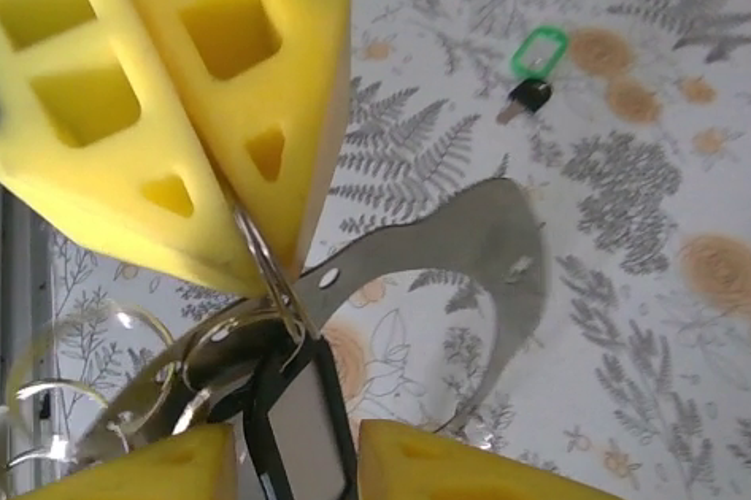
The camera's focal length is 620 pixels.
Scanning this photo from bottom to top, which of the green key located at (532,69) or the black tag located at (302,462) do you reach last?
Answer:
the green key
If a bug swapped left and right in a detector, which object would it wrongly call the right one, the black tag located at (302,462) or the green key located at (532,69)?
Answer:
the black tag
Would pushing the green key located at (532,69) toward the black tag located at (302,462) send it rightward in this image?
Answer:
no
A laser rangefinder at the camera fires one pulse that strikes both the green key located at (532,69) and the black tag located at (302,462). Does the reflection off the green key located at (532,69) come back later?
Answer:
yes
